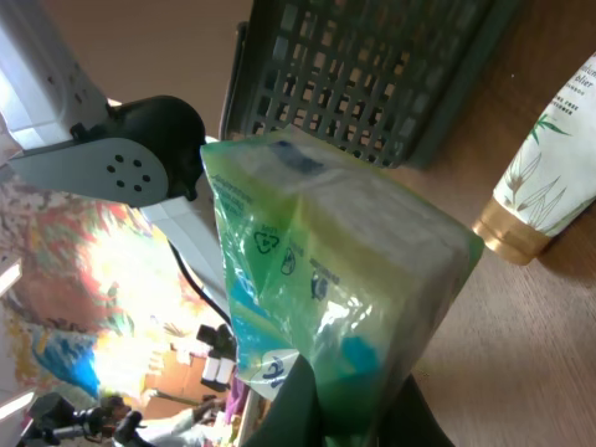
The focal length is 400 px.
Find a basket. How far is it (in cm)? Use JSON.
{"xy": [356, 68], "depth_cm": 48.6}
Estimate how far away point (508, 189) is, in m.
0.260
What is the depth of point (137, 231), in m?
3.388
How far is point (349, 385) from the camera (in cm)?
7.2
